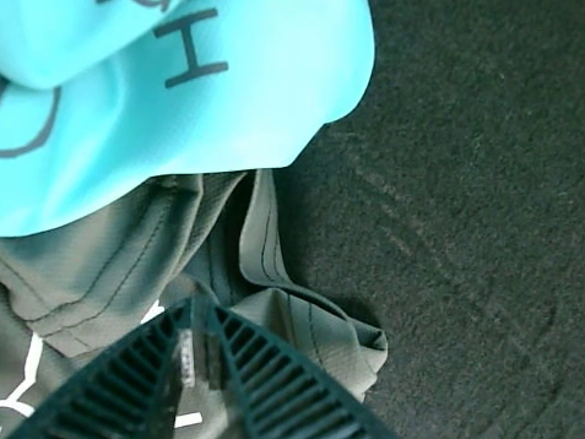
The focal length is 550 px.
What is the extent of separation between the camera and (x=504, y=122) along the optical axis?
234 mm

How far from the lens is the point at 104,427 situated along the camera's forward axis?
8.7cm

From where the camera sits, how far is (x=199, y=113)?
12.7 centimetres

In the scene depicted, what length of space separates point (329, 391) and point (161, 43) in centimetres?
8.5

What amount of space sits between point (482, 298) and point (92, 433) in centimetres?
21.0

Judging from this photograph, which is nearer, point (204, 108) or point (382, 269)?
point (204, 108)

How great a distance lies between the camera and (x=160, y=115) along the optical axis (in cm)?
12.6

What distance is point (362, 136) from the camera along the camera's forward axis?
8.73 inches

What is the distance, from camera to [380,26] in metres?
0.211

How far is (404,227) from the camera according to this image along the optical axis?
9.37 inches

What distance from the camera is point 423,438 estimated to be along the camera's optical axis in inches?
10.97

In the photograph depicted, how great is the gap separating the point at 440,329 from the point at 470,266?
3.3 centimetres

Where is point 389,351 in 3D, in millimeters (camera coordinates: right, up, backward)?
(45, -61, -258)

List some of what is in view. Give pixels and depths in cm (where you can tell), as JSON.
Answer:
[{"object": "teal shirt", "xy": [183, 109], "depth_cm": 12.7}, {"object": "crumpled grey shirt", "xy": [97, 270]}]

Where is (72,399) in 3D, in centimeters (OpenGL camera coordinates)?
(-3.7, -3.0, -9.1)

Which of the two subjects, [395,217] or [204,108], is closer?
[204,108]

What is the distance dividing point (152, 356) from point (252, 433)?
2.9 centimetres

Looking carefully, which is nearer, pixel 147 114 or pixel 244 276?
pixel 147 114
